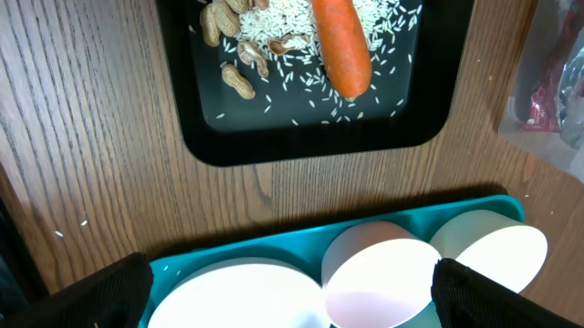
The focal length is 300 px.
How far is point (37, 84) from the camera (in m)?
0.191
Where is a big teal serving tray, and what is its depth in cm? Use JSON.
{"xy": [297, 247], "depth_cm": 29.1}
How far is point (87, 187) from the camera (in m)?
0.227
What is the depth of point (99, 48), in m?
0.189
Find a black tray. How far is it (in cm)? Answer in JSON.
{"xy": [254, 137], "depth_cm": 22.9}
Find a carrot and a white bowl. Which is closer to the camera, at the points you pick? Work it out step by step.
Carrot: at (343, 44), depth ≈ 18.7 cm
White bowl: at (499, 246), depth ≈ 28.3 cm
Depths: 18.7 < 28.3
Closer: carrot
